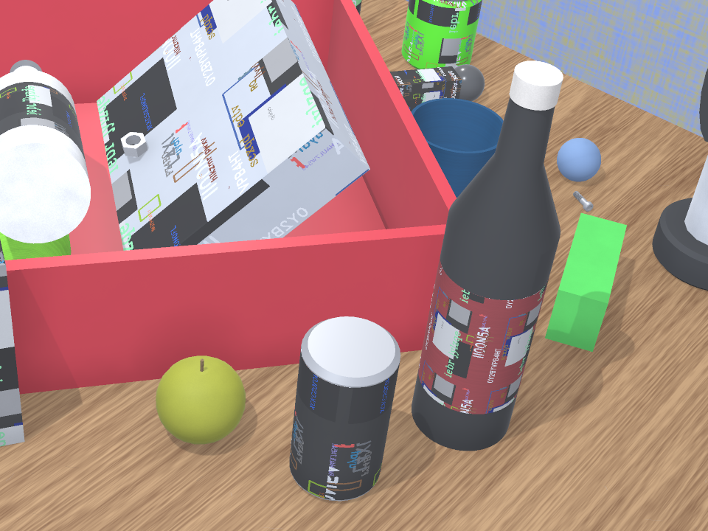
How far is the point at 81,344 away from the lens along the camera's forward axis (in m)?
0.872

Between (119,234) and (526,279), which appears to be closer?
(526,279)

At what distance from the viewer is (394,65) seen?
4.322ft

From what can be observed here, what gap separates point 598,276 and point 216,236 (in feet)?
1.028

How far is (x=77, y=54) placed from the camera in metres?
1.154

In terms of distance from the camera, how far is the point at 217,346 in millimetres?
909

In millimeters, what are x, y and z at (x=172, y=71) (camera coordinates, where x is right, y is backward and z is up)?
(-161, -1061, 172)

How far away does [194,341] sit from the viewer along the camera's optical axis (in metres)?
0.899

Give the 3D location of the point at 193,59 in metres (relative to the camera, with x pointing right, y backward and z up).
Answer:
(-0.141, -1.049, 0.181)

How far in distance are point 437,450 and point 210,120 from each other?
0.326m

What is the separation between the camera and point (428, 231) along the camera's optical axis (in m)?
0.895

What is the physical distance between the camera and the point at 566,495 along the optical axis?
2.847ft

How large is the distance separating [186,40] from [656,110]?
0.595 m

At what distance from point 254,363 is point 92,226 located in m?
0.218

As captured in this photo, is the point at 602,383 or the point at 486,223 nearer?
the point at 486,223

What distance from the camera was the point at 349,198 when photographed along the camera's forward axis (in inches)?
43.84
